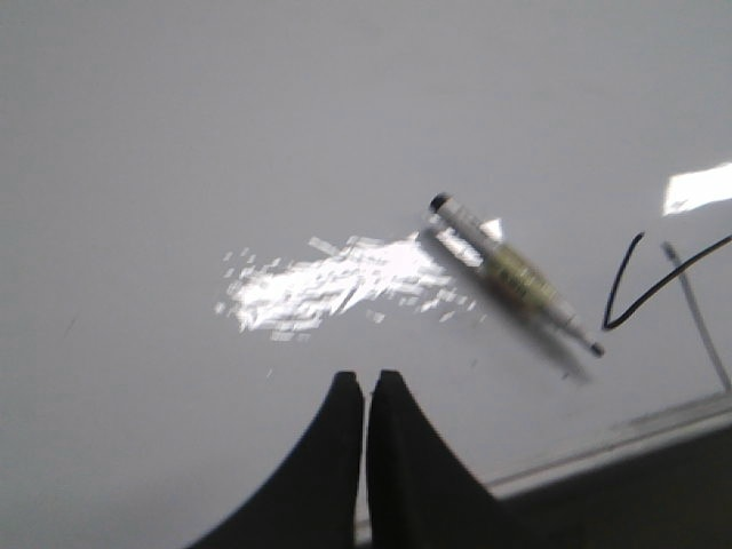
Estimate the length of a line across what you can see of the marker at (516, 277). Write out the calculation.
Physical span ≈ 2.4 cm
Edges: (504, 292), (530, 263)
Span in the image = √((530 - 504)² + (292 - 263)²) = 39 px
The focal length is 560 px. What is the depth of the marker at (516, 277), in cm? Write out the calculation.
Depth = focal length · physical span / span in the image = 560 · 2.4 / 39 = 34.5 cm
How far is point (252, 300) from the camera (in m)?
0.31
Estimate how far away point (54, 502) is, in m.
0.25
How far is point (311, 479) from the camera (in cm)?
7.4
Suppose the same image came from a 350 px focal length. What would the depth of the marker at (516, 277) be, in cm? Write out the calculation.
Depth = focal length · physical span / span in the image = 350 · 2.4 / 39 = 21.5 cm
